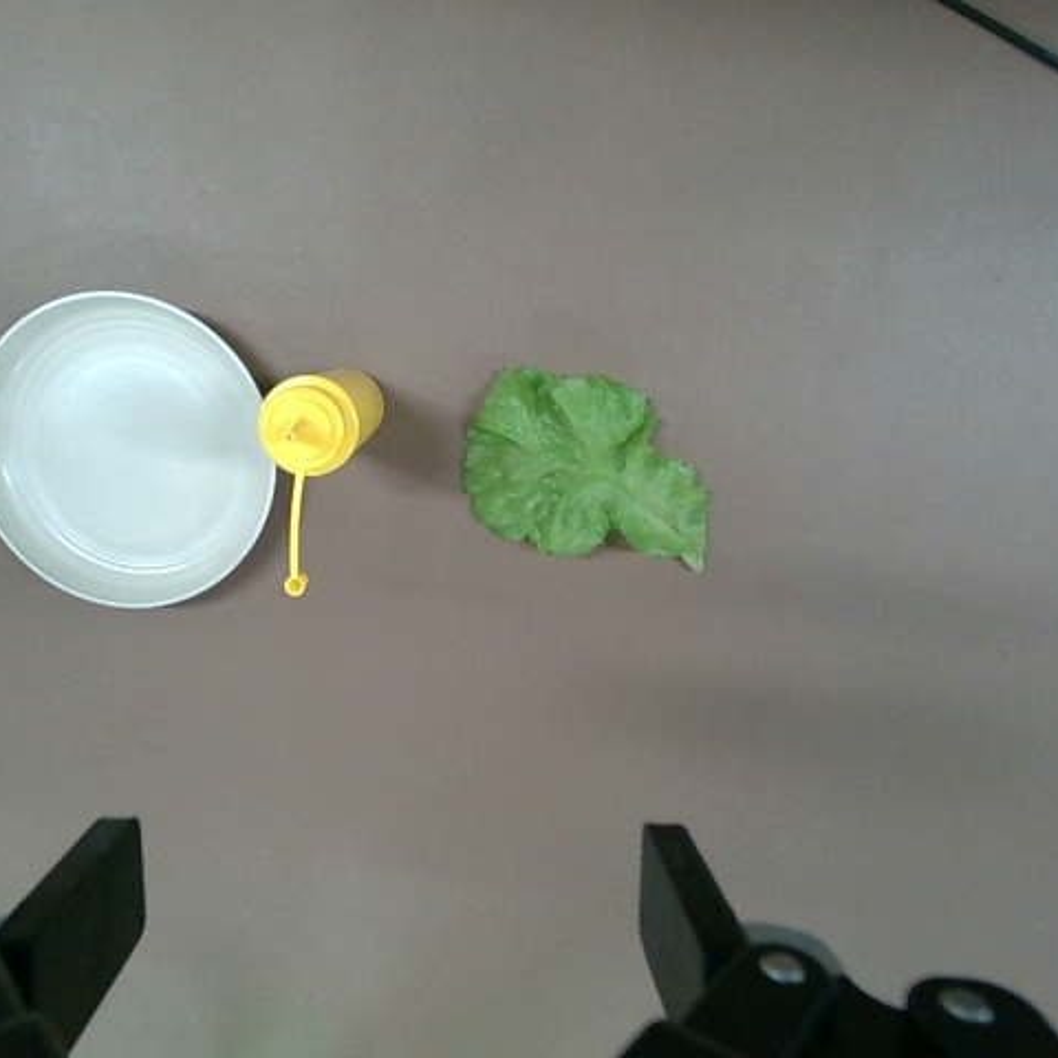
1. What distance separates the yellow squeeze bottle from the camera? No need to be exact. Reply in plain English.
I'd say 388 mm.
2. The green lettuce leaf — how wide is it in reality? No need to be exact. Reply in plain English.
Looks like 147 mm.
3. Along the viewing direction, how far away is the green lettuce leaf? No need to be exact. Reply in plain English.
Approximately 525 mm.
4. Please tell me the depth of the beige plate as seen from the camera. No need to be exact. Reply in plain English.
The camera is 548 mm from the beige plate.
